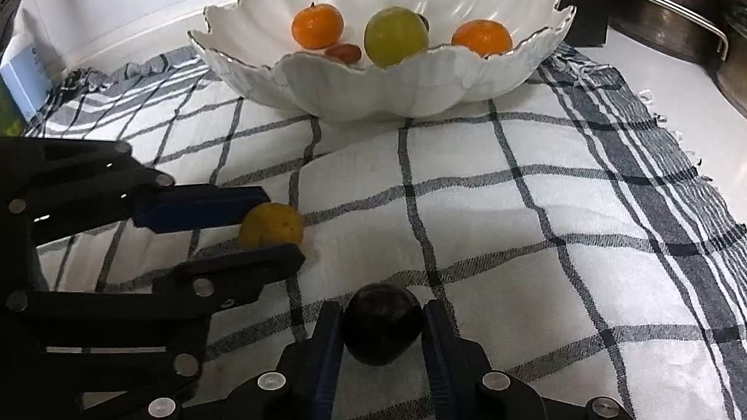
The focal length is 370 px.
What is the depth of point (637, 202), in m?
0.17
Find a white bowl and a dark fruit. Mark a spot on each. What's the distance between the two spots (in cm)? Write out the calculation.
White bowl: pixel (377, 91), depth ≈ 17.4 cm
Dark fruit: pixel (383, 331), depth ≈ 11.1 cm
Difference in the image plane ≈ 9.5 cm
Depth difference = 17.4 - 11.1 = 6.3 cm
Straight-line distance = √(difference in the image plane² + depth difference²) = √(9.5² + 6.3²) = 11.4 cm
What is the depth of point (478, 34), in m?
0.23
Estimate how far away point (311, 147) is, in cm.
21.8
